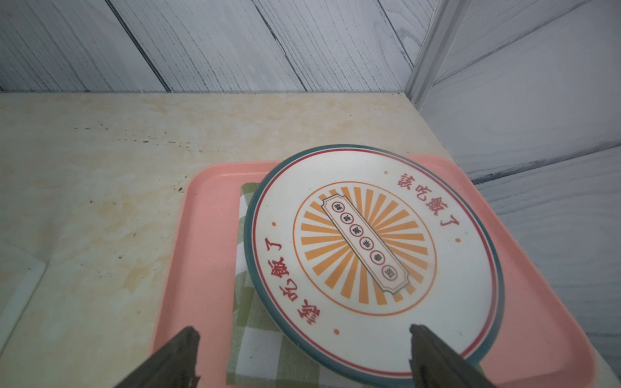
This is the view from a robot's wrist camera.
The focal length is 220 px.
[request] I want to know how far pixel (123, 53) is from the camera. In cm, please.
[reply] Approx. 31.5 centimeters.
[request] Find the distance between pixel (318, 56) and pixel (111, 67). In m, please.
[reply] Approx. 0.314 meters.
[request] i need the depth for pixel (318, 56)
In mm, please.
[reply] Approx. 361 millimeters.
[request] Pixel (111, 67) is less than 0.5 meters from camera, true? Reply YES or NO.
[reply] YES.
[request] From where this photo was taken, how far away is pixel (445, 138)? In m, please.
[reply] Approx. 0.356 meters.
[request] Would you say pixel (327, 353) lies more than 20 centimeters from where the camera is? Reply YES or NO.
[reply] NO.
